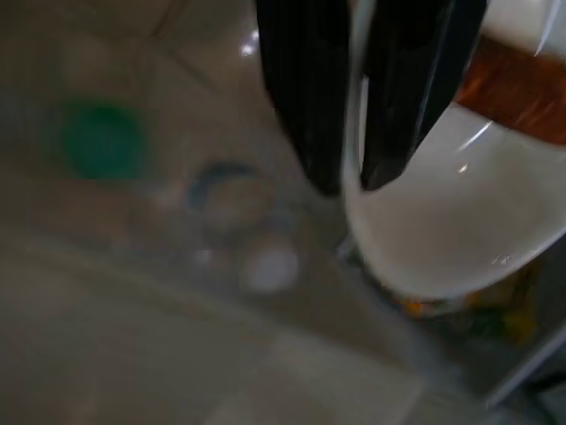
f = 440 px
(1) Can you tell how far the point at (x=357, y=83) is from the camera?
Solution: roughly 7.6 cm
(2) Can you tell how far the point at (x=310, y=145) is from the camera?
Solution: roughly 8.0 cm
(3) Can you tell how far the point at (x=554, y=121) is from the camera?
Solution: roughly 13.1 cm
